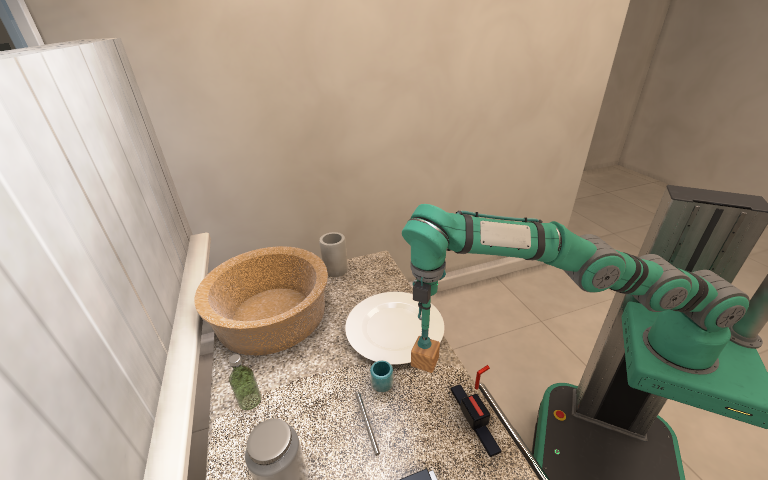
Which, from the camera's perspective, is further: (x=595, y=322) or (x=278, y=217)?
(x=595, y=322)

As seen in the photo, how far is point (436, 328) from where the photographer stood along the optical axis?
3.563ft

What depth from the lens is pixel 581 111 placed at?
90.56 inches

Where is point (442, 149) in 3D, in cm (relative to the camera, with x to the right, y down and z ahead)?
(33.8, -52.3, 209.9)

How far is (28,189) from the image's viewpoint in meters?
0.553

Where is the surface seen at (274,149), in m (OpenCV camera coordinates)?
(-0.538, -0.444, 1.783)

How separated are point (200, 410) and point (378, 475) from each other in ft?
4.980

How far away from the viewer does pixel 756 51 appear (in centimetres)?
311.8

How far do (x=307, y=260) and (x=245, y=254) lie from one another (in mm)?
220

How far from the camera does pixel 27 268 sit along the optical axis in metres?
0.514

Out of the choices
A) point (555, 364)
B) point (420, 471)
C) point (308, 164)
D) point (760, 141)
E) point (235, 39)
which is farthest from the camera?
point (760, 141)

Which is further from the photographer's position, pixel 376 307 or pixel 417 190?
pixel 417 190

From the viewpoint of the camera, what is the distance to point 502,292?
102.01 inches

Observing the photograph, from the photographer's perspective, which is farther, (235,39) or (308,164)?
(308,164)

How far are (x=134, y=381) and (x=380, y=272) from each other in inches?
31.64

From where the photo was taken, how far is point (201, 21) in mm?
1444

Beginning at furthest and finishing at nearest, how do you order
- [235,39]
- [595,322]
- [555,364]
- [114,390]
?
[595,322] → [555,364] → [235,39] → [114,390]

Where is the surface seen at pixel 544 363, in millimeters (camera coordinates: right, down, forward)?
(913, 703, 2066)

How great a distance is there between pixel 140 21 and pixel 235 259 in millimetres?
1009

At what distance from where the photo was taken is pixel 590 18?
2.003m

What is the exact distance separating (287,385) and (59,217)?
2.022 ft

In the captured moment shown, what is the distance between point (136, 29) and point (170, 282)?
3.343 ft

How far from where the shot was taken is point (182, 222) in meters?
1.408
